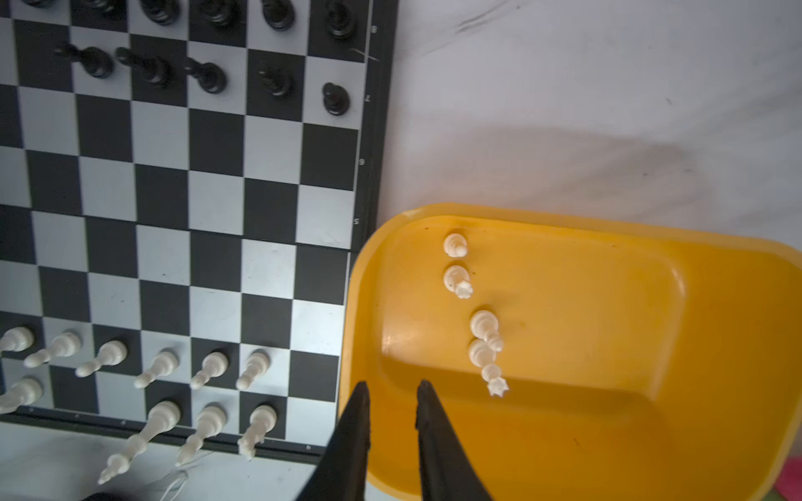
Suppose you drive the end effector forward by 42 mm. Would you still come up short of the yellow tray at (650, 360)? yes
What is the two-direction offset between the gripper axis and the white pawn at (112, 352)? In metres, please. 0.191 m to the left, then 0.067 m down
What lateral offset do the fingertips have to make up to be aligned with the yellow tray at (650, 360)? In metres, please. 0.198 m to the right
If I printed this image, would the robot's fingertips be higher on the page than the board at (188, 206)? no
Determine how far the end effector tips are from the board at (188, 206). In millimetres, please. about 173 mm
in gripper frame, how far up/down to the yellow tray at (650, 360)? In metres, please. 0.085 m down
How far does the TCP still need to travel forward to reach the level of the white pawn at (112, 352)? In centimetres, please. about 8.1 cm
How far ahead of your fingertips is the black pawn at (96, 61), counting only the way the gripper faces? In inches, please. about 5.1 in
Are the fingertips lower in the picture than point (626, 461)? no
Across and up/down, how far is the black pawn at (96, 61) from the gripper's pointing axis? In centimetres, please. 16.9 cm to the left, then 10.0 cm up
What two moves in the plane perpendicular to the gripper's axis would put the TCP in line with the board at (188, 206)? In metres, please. 0.129 m to the left, then 0.022 m up
